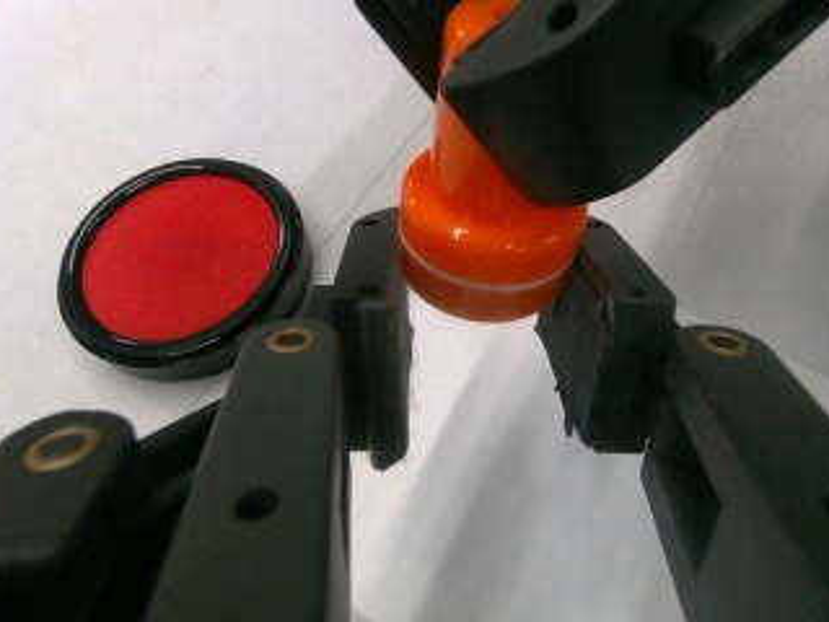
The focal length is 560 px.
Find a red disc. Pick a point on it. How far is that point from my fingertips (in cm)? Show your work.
Where the fingertips would meet: pixel (462, 286), depth: about 10.8 cm
Red disc: pixel (180, 257), depth: about 15.7 cm
Forward = object depth - fingertip depth = 15.7 - 10.8 = 4.9 cm
Right of the fingertips: about -7.7 cm
Down from the fingertips: about -1.0 cm
Distance = sqrt(forward^2 + right^2 + down^2) = sqrt(4.9^2 + (-7.7)^2 + (-1.0)^2) = 9.2 cm
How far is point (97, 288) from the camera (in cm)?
15.3
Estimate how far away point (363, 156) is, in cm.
18.8
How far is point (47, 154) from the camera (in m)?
0.196
